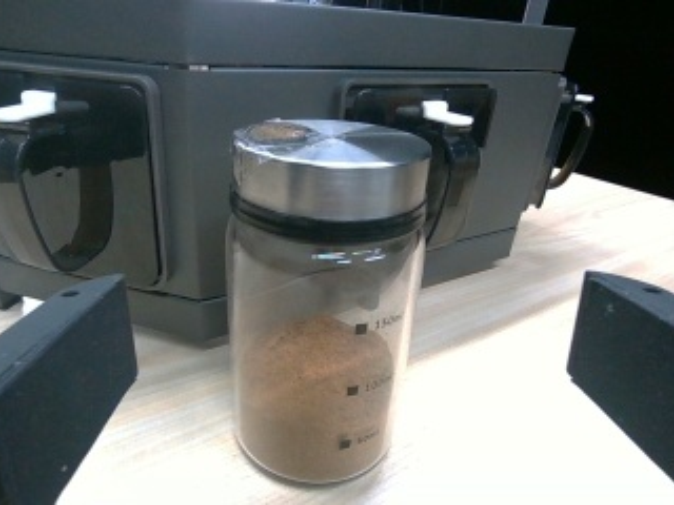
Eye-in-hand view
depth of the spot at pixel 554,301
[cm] Close to 30.0 cm.
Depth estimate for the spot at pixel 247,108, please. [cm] Depth: 18.1 cm.
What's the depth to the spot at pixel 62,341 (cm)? It's about 6.8 cm away.
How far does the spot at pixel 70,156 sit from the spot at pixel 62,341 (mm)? Straight line: 134 mm.
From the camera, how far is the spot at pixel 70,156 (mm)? The camera is 175 mm from the spot at pixel 70,156.
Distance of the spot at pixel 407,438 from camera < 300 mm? Yep
